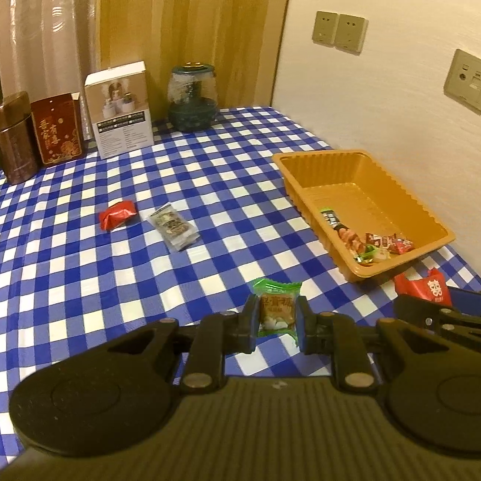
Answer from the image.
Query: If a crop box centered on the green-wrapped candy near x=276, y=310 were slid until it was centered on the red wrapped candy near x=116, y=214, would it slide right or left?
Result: left
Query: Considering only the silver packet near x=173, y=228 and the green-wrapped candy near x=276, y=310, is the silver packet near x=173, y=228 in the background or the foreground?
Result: the background
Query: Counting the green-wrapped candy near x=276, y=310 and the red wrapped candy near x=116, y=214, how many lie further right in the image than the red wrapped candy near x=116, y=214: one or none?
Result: one
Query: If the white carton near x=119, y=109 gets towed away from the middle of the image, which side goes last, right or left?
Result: right
